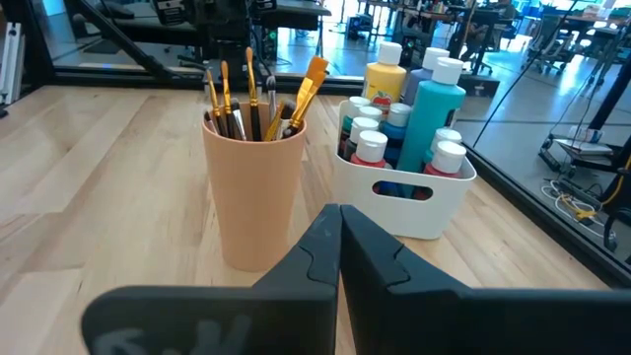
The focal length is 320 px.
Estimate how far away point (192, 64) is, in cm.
81.5
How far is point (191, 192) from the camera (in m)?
0.371
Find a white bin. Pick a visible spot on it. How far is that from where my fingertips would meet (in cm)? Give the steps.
Where the fingertips would meet: at (343, 233), depth ≈ 10.9 cm
White bin: at (412, 218), depth ≈ 32.2 cm
Ahead = object depth - fingertip depth = 32.2 - 10.9 = 21.3 cm
Right of the fingertips ≈ 9.0 cm
Down from the fingertips ≈ 2.1 cm
Distance = sqrt(ahead^2 + right^2 + down^2) = sqrt(21.3^2 + 9.0^2 + 2.1^2) = 23.2 cm
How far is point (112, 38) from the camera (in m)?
0.600
